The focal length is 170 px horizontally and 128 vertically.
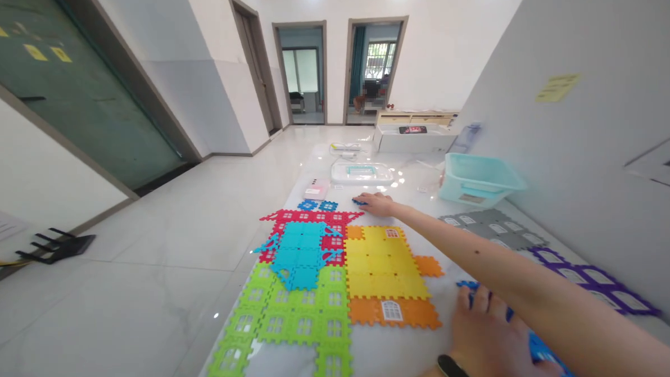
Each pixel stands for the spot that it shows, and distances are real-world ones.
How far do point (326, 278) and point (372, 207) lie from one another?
23.9 cm

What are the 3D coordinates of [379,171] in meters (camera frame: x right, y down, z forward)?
(0.183, -0.094, 0.730)

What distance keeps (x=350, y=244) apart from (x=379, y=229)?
9.4cm

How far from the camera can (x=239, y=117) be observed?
2.106 metres

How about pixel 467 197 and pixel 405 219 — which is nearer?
pixel 405 219

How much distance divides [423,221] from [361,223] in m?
0.162

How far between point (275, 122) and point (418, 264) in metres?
3.807

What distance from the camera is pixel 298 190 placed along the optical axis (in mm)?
606

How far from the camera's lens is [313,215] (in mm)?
504

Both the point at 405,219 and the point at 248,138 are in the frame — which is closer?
the point at 405,219

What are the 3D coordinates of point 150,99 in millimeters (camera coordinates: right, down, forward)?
(-1828, -1164, 1618)

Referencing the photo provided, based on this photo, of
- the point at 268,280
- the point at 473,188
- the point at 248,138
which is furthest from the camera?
the point at 248,138

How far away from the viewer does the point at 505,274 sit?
231 mm

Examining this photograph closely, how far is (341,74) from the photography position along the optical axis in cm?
313.3

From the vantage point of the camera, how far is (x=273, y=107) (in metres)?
3.262

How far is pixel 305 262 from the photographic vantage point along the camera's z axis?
372 millimetres

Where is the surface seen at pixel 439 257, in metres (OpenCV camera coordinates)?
(0.230, 0.201, 0.398)

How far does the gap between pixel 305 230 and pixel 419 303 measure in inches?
11.31

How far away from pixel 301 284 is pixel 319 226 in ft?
0.552

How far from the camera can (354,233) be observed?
443 mm

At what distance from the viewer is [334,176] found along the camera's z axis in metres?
0.693

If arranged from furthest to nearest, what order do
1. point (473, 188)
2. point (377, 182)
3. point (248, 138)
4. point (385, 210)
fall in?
point (248, 138), point (377, 182), point (473, 188), point (385, 210)
